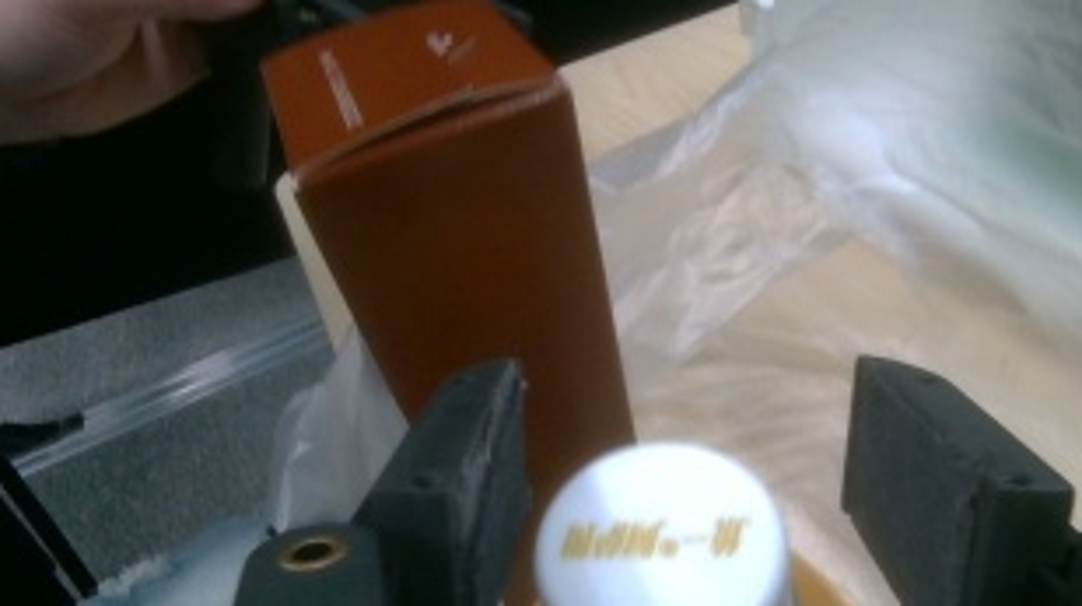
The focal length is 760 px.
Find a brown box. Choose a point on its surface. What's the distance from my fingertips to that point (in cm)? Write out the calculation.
Where the fingertips would meet: pixel (678, 409), depth ≈ 11.2 cm
Brown box: pixel (421, 99), depth ≈ 12.5 cm
Forward = object depth - fingertip depth = 12.5 - 11.2 = 1.3 cm
Right of the fingertips ≈ -4.1 cm
Down from the fingertips ≈ -5.0 cm
Total distance = √(forward² + right² + down²) = √(1.3² + (-4.1)² + (-5.0)²) = 6.6 cm
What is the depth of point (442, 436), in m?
0.08
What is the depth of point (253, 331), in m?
1.46
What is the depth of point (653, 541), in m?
0.09
